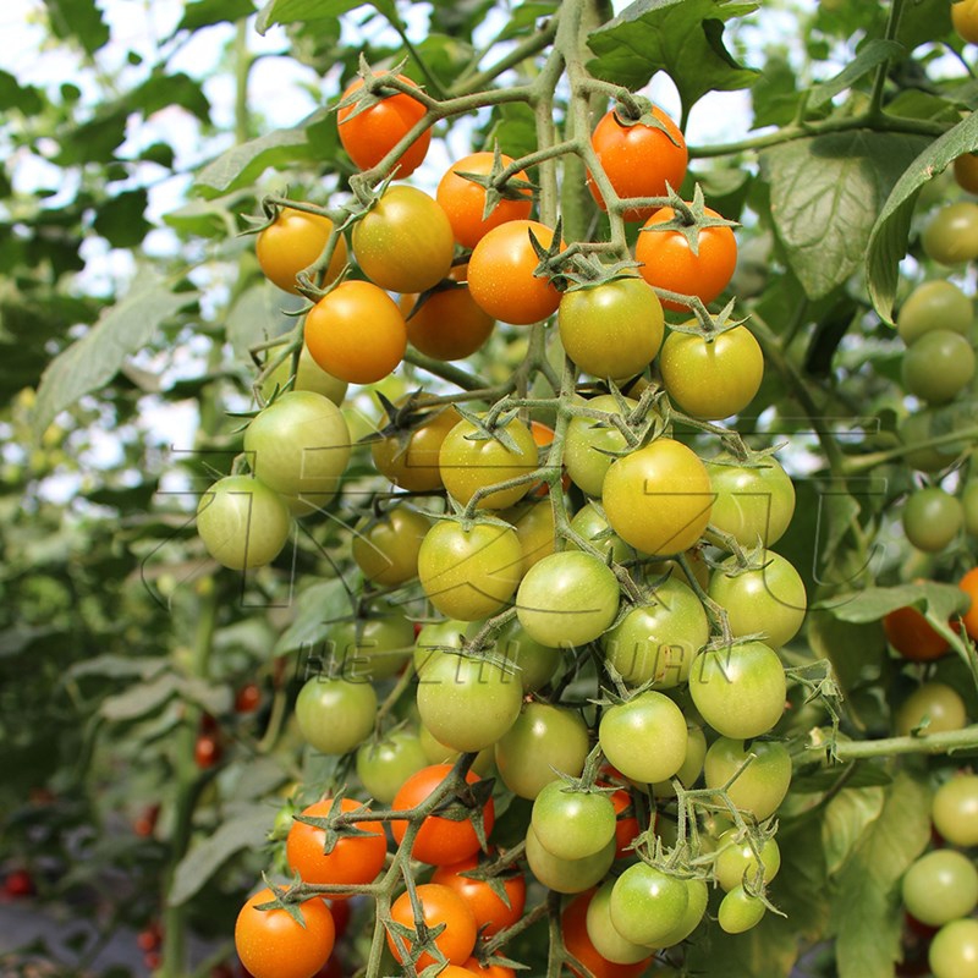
Quick check: width of the ripening tomato at (638, 159)? Use inches.
Answer: approximately 1.0 in
how far the ripening tomato at (638, 159) from the green cherry tomato at (300, 449)
Use inches.
Answer: approximately 4.3 in
Judging by the image, how wide do you think the green leaf at (831, 199) is? Use inches.
Answer: approximately 1.8 in
I'm about to grab the unripe green tomato at (659, 637). How wide is it? Use inches.
Answer: approximately 1.0 in
